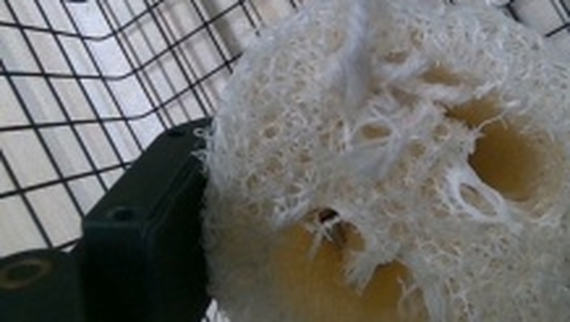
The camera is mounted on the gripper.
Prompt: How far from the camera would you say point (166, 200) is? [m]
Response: 0.074 m

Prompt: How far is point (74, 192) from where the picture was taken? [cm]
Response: 18.4 cm

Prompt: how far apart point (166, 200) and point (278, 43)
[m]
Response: 0.025 m

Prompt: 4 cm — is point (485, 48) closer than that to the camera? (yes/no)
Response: no

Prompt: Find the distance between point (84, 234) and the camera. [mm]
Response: 69 mm

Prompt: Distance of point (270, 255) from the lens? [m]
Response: 0.071 m

